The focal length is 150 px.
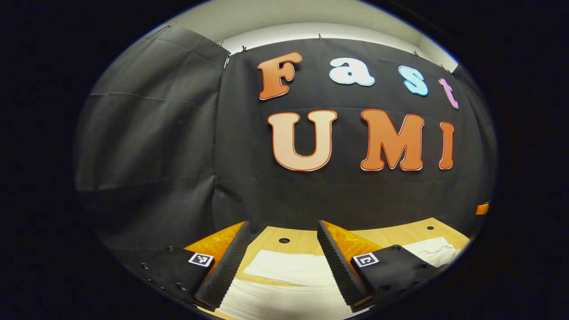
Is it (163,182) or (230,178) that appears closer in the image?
(163,182)

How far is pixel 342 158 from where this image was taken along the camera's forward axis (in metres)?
0.579

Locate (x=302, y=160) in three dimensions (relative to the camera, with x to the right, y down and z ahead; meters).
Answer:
(0.081, -0.013, 0.630)

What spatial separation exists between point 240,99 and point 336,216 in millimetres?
855

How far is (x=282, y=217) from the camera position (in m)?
0.686

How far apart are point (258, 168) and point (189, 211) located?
44.4 centimetres

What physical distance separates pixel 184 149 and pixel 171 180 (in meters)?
0.175

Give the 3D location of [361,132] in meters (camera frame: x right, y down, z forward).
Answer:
(0.336, -0.151, 0.541)

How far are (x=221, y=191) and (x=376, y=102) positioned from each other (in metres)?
0.936

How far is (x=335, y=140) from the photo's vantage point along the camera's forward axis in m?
0.580

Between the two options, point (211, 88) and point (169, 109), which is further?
point (211, 88)

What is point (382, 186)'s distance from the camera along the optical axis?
1.758 ft

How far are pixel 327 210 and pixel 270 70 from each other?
899 millimetres

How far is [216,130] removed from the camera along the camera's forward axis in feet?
2.257

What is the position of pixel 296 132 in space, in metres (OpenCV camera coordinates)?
(0.054, -0.158, 0.631)

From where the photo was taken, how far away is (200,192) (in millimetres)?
627

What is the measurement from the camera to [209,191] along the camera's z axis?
0.672 meters

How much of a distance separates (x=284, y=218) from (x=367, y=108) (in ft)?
2.393

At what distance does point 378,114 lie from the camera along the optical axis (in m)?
0.498

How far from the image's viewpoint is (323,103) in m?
0.580
